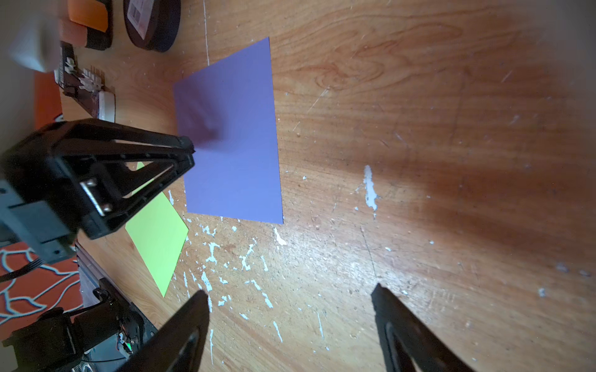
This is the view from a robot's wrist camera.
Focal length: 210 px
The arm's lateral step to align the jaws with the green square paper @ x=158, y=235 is 20.4 cm left.
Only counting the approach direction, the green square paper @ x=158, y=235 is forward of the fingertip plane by 18.5 cm.
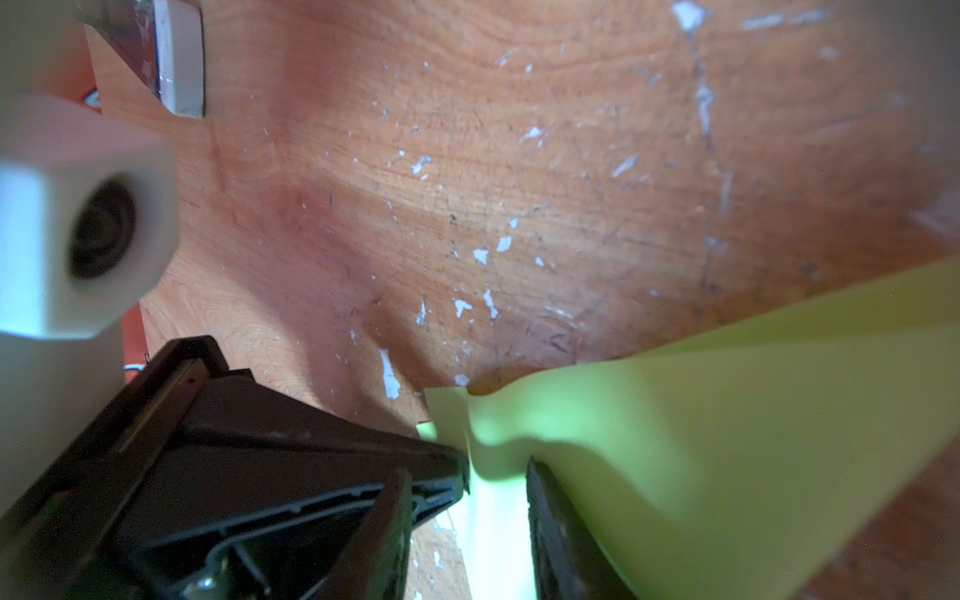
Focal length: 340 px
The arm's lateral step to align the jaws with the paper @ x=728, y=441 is 5.1 cm right.
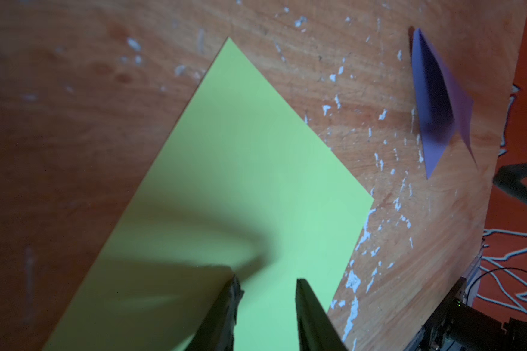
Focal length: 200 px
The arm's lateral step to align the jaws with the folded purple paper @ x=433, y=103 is 16.7 cm right.
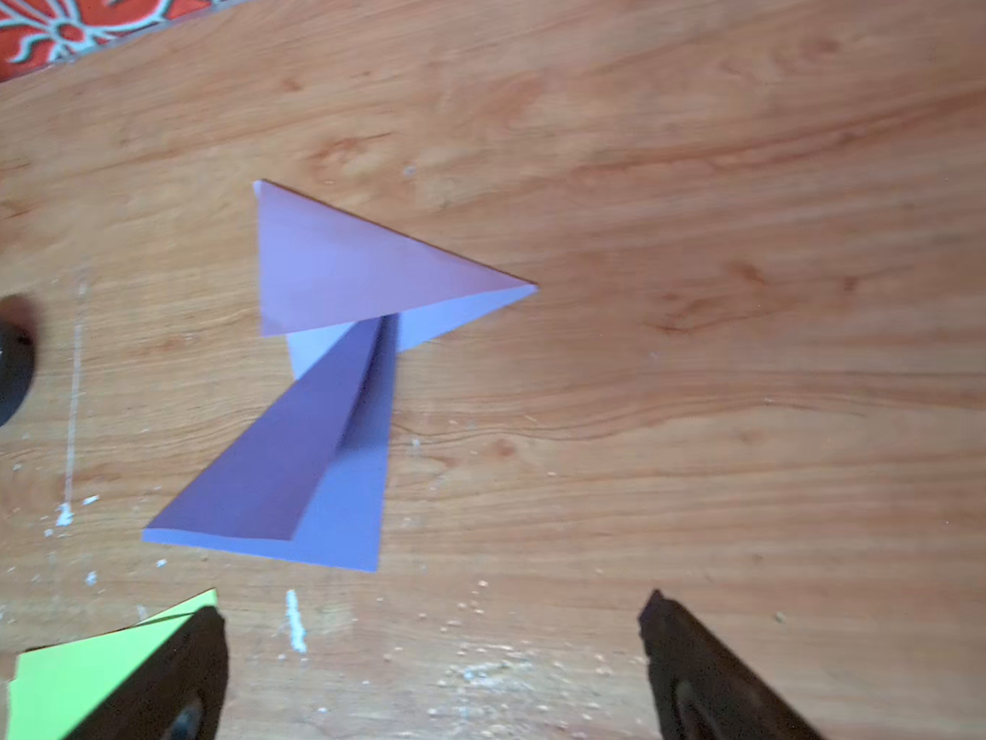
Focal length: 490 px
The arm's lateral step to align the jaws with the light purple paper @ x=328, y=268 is 6.3 cm left.
